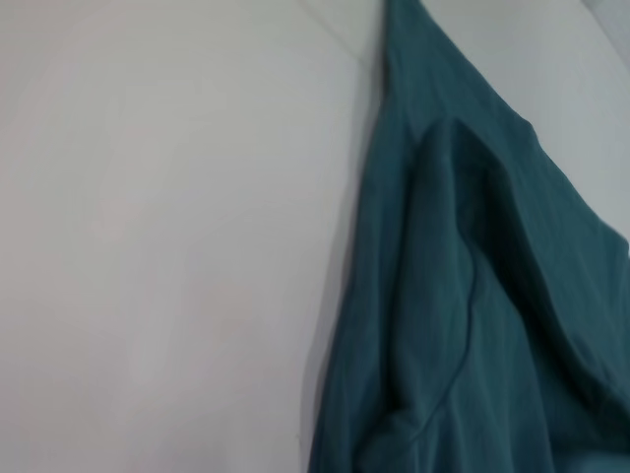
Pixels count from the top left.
How much more remote from the camera is the blue shirt seen at 463,315 than the bare worktop seen at 148,246? Use millimeters.

Roughly 105 millimetres farther from the camera.

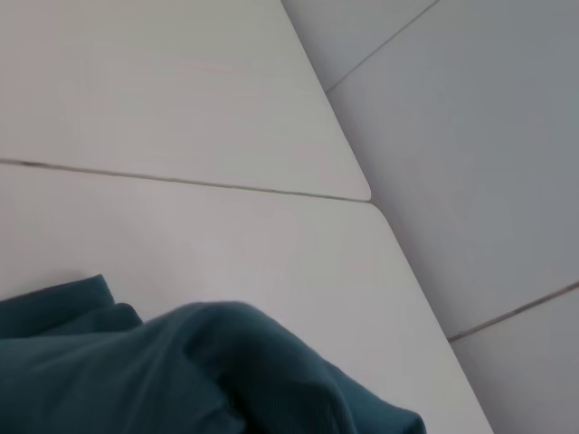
How much more remote from the camera is the floor seen at 469,136 than the surface at 333,282? Use millimeters.

Roughly 134 millimetres farther from the camera.

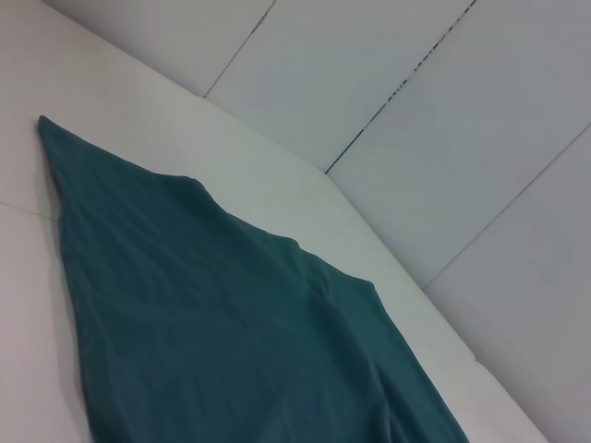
How much more remote from the camera is the surface at 512,208 than the counter seen at 139,102? Use millimeters.

Roughly 242 millimetres farther from the camera.

